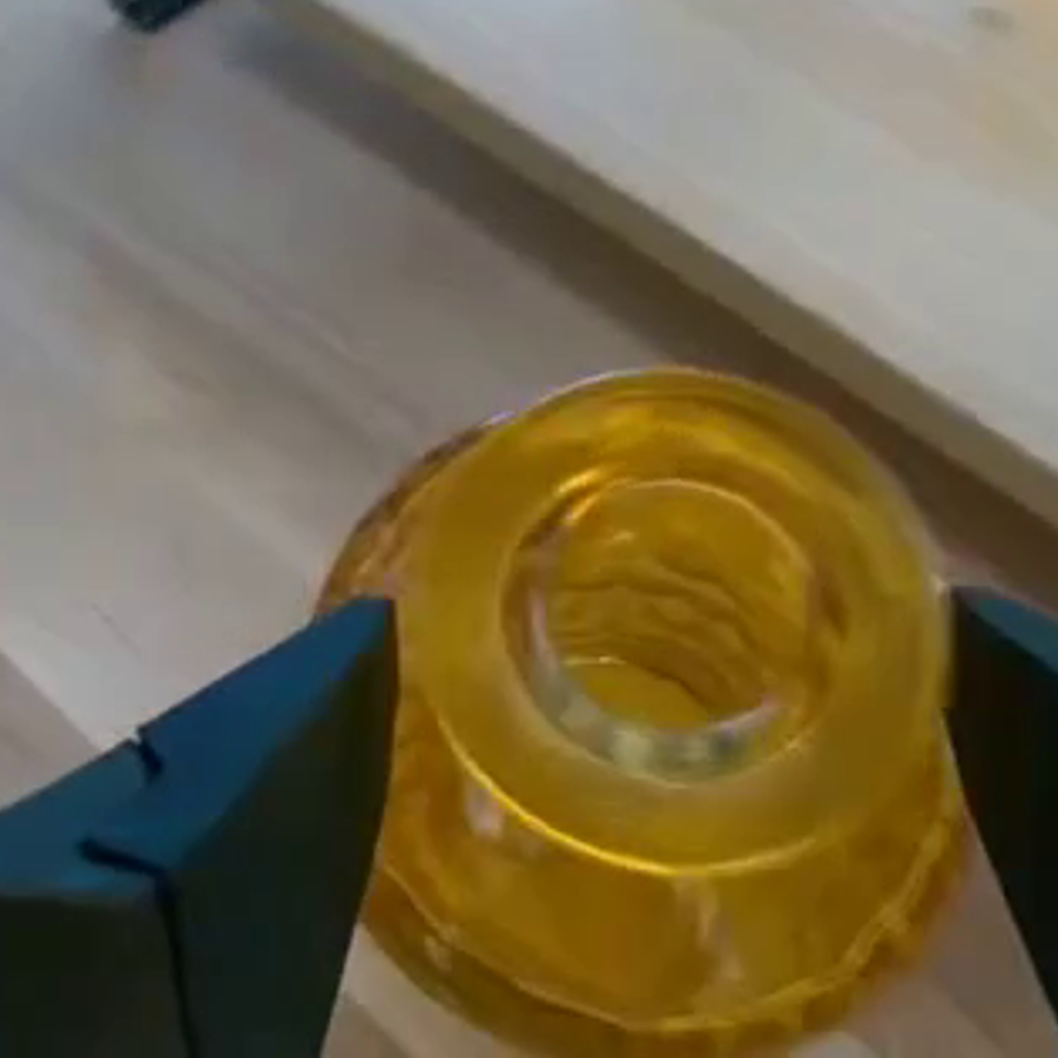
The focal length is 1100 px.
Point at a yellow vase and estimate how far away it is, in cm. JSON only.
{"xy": [668, 854], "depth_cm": 8.6}
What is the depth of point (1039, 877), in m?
0.085
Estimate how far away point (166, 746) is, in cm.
7.2
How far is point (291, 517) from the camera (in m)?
0.203
